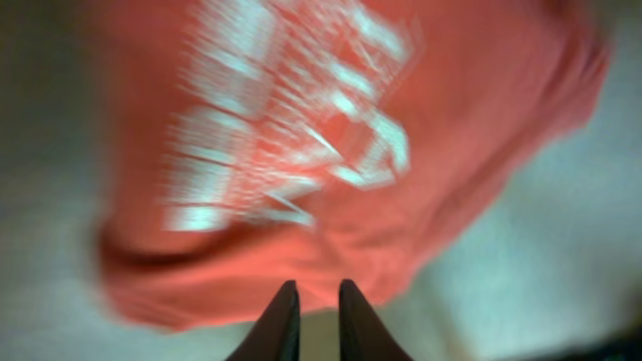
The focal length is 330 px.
From the camera, how far is the spot at pixel (574, 56), in centimeters? Reply in plain English.

Approximately 18.3cm.

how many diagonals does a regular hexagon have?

A regular hexagon has 9 diagonals.

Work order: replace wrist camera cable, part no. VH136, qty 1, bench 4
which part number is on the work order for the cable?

The part number for the cable is VH136.

I'm wondering how far the shirt at (331, 150) is from the spot at pixel (6, 182). (in centimeters) Reply in plain English.

approx 17.9cm

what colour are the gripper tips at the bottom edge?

Black or very dark

Could you estimate how far the spot at pixel (190, 228) is from the camera, in centimeters? Reply in plain English.

Somewhere near 20.1cm.

Which sits in front relative to the camera, the spot at pixel (600, 326) or the shirt at (331, 150)? Reply in plain English.

The closer one is the shirt at (331, 150).

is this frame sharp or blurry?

It's quite blurry across most of the frame.

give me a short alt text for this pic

Gripper above crumpled red fabric with white lettering

